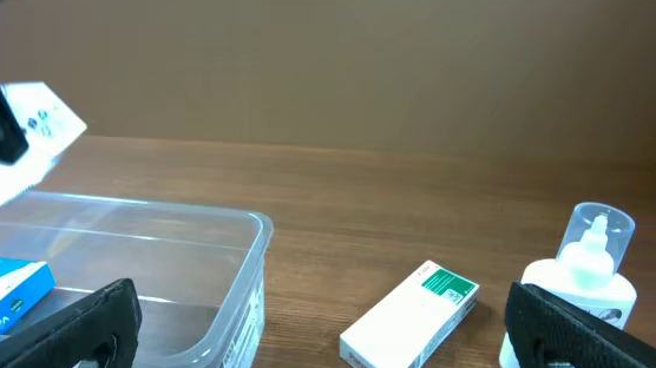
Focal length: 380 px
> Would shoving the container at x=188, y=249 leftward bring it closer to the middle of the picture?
No
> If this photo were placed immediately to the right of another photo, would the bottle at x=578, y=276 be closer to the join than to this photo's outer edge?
No
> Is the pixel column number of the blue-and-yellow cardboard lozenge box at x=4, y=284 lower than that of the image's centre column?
Yes
